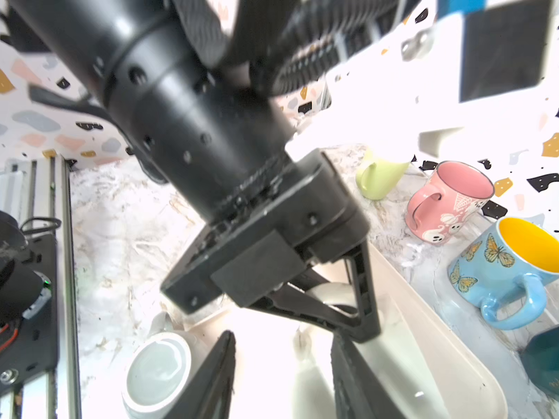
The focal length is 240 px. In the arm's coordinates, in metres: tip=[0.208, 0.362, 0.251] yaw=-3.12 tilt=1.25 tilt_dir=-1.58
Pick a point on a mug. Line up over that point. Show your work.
Mug: at (506, 266)
Spot straight below the gripper: (265, 414)
Gap right in the image ≈ 0.301 m
Gap up in the image ≈ 0.128 m
Image right, in the arm's axes = (cos(yaw), sin(yaw)) = (cos(-3.12), sin(-3.12)) = (-1.000, -0.022)
Image up, in the arm's axes = (-sin(yaw), cos(yaw)) = (0.022, -1.000)
Move = gap right · image right + gap up · image up = 0.301 · (-1.000, -0.022) + 0.128 · (0.022, -1.000) = (-0.298, -0.135) m
Target = tip + move = (0.208, 0.362) + (-0.298, -0.135) = (-0.090, 0.227) m
Length of the move = √((-0.298)² + (-0.135)²) = 0.327 m
Lined up before the move (within 0.02 m)? 0.327 ≥ 0.02, so no
